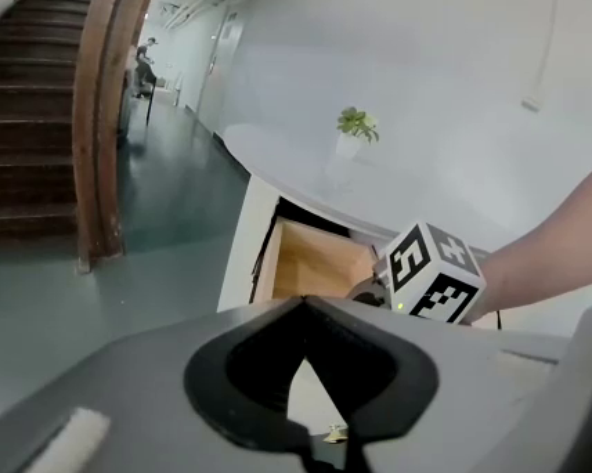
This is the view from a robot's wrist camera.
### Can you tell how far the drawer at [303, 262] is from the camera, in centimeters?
The range from the camera to the drawer at [303, 262] is 48.1 cm.

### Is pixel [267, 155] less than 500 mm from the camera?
Yep.

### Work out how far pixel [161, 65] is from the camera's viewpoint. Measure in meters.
Seen from the camera, pixel [161, 65] lies at a depth of 3.312 m.

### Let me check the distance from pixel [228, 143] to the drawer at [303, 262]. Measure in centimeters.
Pixel [228, 143] and the drawer at [303, 262] sit about 29.9 cm from each other.

